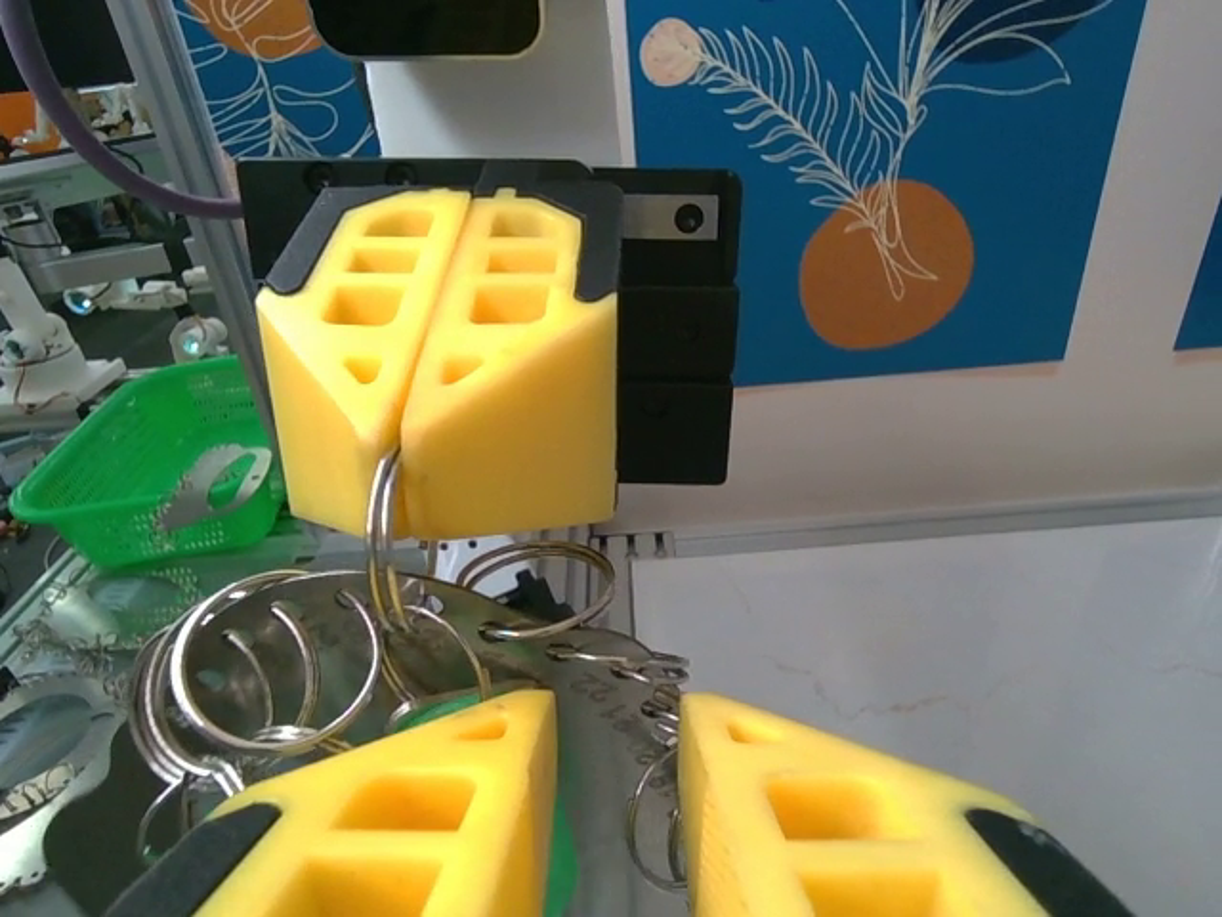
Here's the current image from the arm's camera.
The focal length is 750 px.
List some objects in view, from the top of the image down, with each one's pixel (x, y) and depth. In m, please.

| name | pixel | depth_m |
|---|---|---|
| blue botanical poster | [272, 88] | 0.620 |
| blue botanical poster | [925, 180] | 0.651 |
| blue botanical poster | [1201, 323] | 0.727 |
| green plastic basket | [105, 488] | 0.874 |

